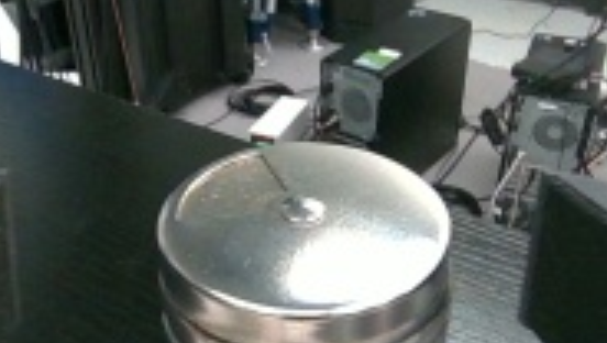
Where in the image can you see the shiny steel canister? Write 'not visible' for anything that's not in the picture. (301, 338)
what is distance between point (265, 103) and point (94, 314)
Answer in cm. 200 cm
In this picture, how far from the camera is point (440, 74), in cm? 177 cm
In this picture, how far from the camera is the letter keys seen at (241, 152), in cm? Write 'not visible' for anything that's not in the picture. not visible
